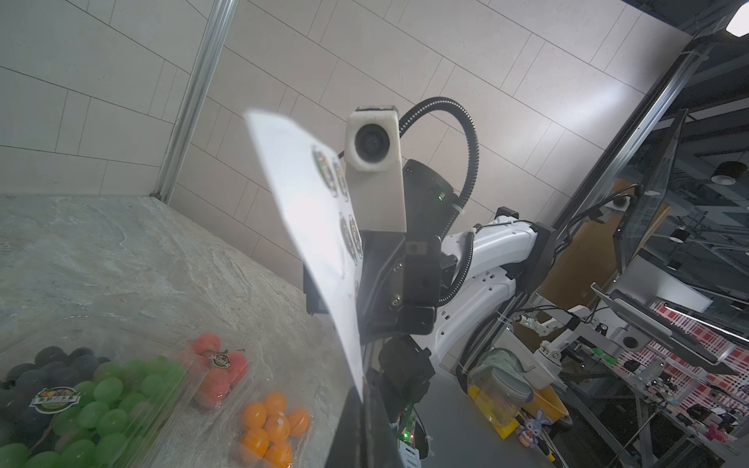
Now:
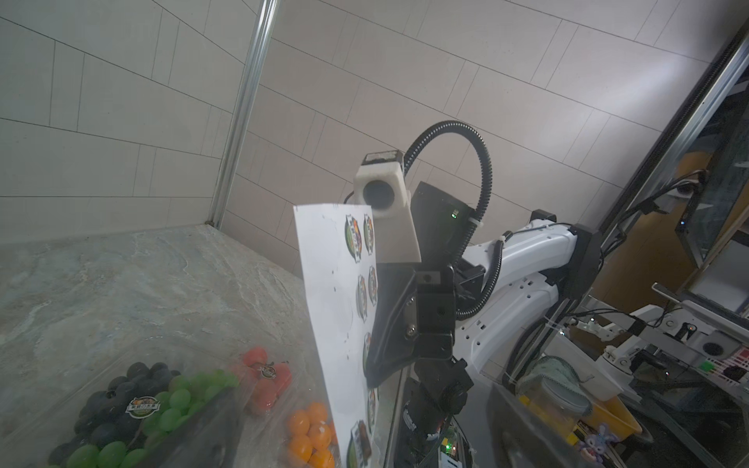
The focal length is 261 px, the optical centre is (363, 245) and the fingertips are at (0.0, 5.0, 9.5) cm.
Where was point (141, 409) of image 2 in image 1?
[52, 402]
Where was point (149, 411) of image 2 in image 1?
[65, 405]
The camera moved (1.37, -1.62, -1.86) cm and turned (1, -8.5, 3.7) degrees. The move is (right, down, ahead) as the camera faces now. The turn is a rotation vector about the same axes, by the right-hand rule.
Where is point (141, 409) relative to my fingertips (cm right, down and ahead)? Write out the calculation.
Match in image 1: (52, 402)
Lens distortion: small
Without the rotation = (52, 402) rotated by (-1, 8.5, -3.7) degrees = (139, 402)
Shift in y = 402 - 409 = -7 px, too small to triangulate
Depth ≈ 23.9 cm
Right of the camera ≈ -20.4 cm
Down from the camera ≈ 14.1 cm
From the fingertips = (right, down, depth) - fingertips = (-20.4, 14.1, 23.9) - (0.0, 5.0, 9.5) = (-20.4, 9.1, 14.4) cm
Would the fingertips close on that exact spot? no
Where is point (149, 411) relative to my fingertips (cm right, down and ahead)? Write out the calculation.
Match in image 1: (65, 405)
Lens distortion: small
Without the rotation = (65, 405) rotated by (-1, 8.5, -3.7) degrees = (148, 405)
Shift in y = 405 - 411 = -6 px, too small to triangulate
Depth ≈ 24.3 cm
Right of the camera ≈ -19.9 cm
Down from the camera ≈ 14.5 cm
From the fingertips = (right, down, depth) - fingertips = (-19.9, 14.5, 24.3) - (0.0, 5.0, 9.5) = (-19.9, 9.5, 14.8) cm
Would the fingertips close on that exact spot? no
